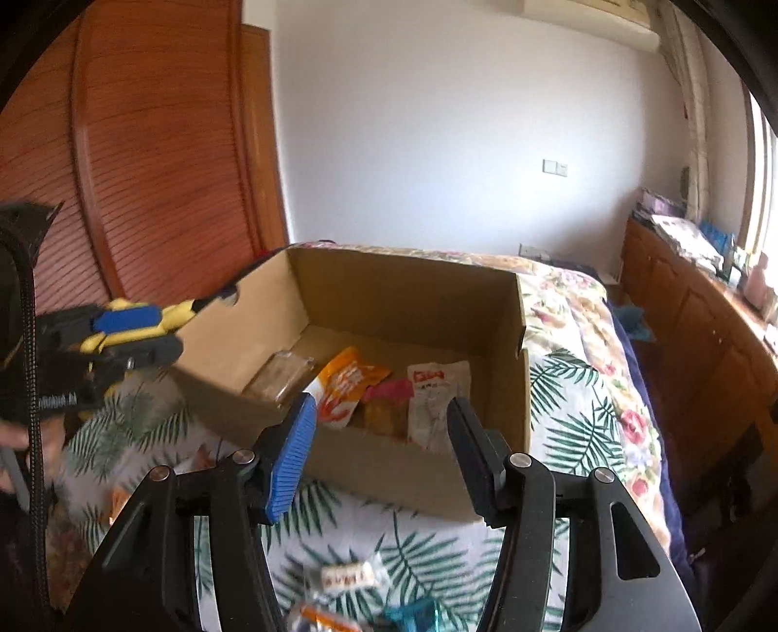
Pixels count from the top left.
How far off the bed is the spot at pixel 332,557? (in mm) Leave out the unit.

0

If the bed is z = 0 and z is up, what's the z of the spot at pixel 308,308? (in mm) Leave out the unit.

28

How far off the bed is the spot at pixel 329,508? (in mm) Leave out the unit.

0

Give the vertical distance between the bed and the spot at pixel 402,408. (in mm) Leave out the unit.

20

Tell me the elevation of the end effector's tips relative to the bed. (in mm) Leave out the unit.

160

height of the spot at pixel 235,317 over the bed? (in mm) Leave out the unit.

90

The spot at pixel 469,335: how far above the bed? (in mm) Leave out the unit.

30

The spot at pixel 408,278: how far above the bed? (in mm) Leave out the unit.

97

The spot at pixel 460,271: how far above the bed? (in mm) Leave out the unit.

114

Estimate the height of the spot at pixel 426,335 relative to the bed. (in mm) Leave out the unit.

18

